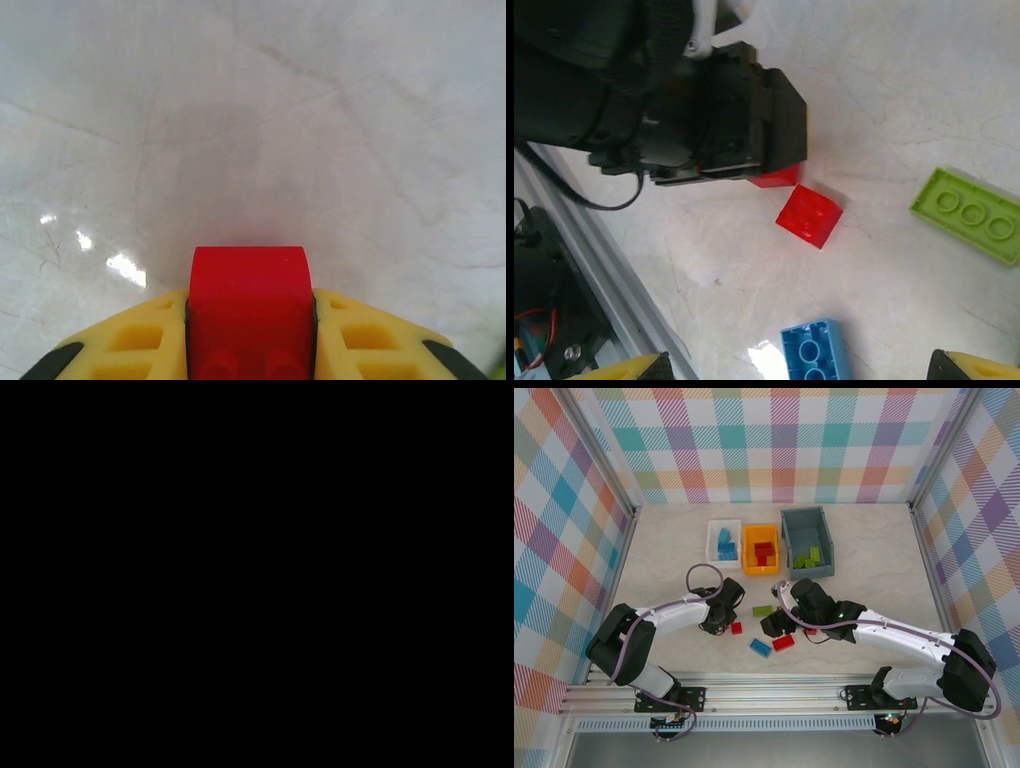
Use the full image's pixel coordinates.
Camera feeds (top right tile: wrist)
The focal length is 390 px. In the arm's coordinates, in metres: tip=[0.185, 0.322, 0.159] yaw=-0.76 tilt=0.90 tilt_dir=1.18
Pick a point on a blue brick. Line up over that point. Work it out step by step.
Blue brick: pixel (821, 379)
Spot straight below the gripper: (907, 372)
Gap right in the image ≈ -0.047 m
Gap up in the image ≈ -0.004 m
Image right, in the arm's axes = (cos(yaw), sin(yaw)) = (cos(-0.76), sin(-0.76)) = (0.725, -0.689)
Image up, in the arm's axes = (-sin(yaw), cos(yaw)) = (0.689, 0.725)
Move = gap right × image right + gap up × image up = -0.047 × (0.725, -0.689) + (-0.004) × (0.689, 0.725) = (-0.037, 0.029) m
New position = tip + move = (0.185, 0.322) + (-0.037, 0.029) = (0.148, 0.351) m
Length of the move = √((-0.037)² + 0.029²) = 0.047 m
Already lined up (within 0.02 m)? 0.047 ≥ 0.02, so no
